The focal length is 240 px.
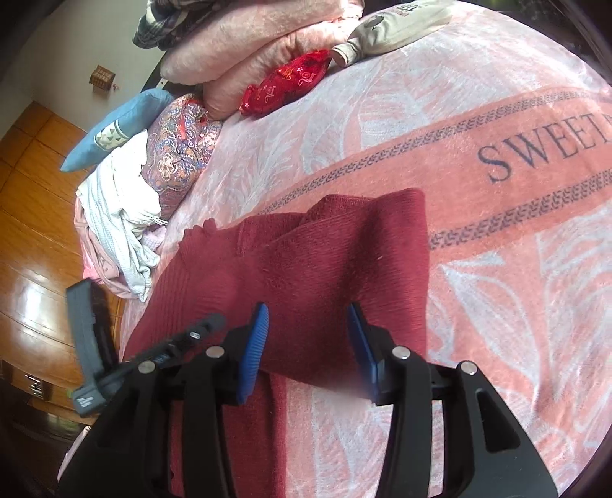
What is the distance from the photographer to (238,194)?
16.64 inches

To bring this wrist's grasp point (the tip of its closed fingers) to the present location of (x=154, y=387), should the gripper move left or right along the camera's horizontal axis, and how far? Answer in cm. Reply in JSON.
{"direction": "left", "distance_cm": 5.0}

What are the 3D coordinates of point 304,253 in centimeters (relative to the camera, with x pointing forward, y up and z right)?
(19.9, -0.1, -0.2)

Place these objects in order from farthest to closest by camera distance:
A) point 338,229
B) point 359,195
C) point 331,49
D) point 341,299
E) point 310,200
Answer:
point 331,49
point 310,200
point 359,195
point 338,229
point 341,299

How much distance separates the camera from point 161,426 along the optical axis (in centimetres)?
4.7

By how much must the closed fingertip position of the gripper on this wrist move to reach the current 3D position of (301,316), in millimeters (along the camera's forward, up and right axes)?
(54, -15, -5)

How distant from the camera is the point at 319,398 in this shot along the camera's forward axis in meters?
0.176

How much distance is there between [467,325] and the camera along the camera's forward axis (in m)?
0.135

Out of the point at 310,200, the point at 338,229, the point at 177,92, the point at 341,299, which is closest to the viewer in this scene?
the point at 341,299

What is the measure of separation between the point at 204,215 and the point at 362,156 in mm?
376

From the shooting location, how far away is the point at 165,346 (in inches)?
5.16

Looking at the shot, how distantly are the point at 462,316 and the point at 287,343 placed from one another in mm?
139

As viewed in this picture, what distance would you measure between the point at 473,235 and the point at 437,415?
14.2 centimetres

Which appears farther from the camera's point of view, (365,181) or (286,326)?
(365,181)

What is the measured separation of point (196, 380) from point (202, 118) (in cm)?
88.7

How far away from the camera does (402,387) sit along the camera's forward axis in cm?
6.1

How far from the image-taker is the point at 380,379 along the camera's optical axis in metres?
0.069

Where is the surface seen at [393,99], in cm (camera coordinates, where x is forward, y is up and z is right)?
(26.4, 21.3, 12.2)

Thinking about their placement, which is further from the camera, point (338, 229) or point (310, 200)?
point (310, 200)

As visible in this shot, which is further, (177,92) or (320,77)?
(177,92)

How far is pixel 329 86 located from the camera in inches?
15.17

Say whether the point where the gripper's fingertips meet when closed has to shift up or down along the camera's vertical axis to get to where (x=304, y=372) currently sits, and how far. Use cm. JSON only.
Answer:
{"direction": "down", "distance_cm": 5.8}

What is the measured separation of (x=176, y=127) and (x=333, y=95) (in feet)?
1.427

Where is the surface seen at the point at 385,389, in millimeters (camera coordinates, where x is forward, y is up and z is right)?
(65, -45, 26)

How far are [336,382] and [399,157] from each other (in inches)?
8.85

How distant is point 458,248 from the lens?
16.0 centimetres

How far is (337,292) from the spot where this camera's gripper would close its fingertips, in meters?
0.048
